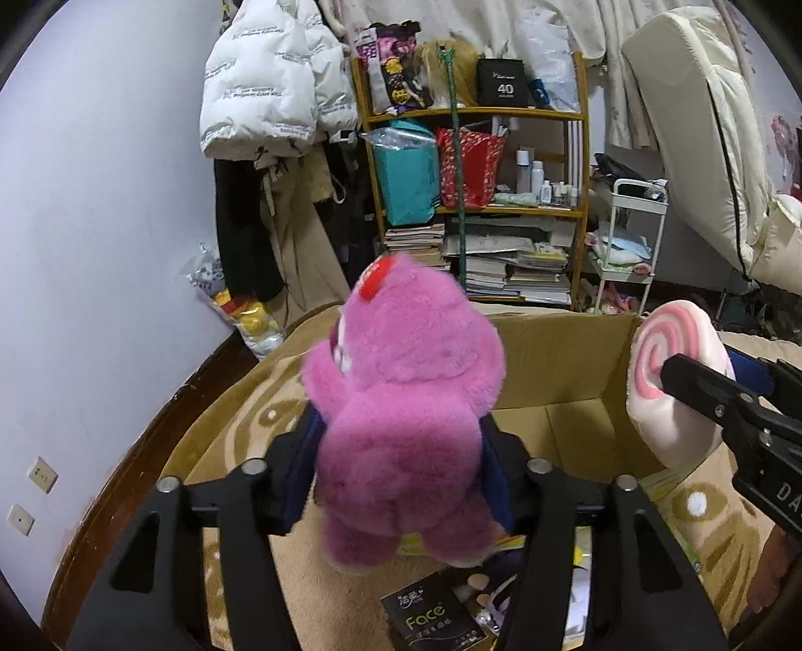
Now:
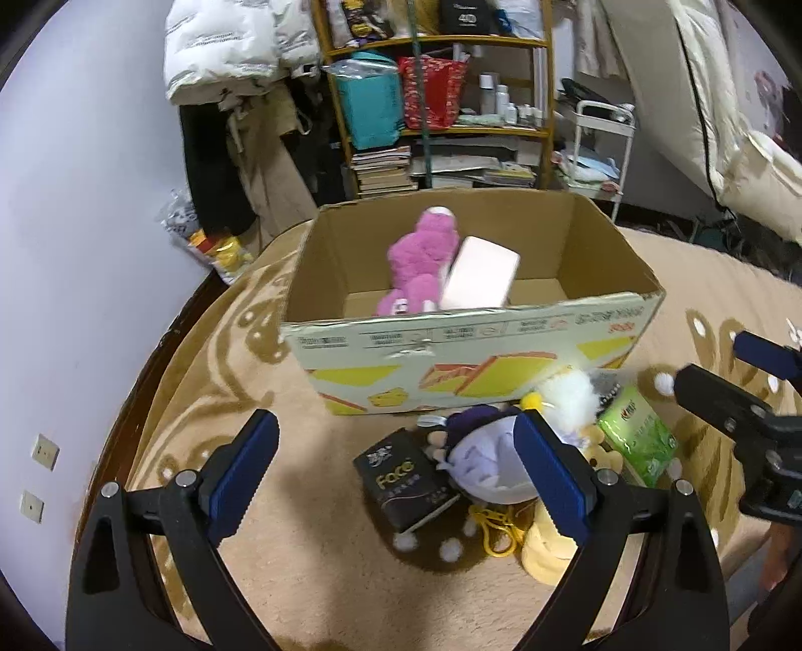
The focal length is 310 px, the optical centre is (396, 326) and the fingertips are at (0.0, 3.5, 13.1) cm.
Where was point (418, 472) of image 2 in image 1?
[449, 617]
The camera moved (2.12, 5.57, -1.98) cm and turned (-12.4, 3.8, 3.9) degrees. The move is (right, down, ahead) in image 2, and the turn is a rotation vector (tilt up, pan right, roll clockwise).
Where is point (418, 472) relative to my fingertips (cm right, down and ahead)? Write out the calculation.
Same point in image 1: (449, 617)
Lens distortion: too large to triangulate
Depth: about 18.8 cm
Right of the camera: about 1.5 cm
Down from the camera: about 9.7 cm
From the fingertips = (right, down, depth) - fingertips = (1.5, 9.7, 18.8) - (0.0, 3.5, 13.1) = (1.5, 6.2, 5.7) cm
Between the fingers? no
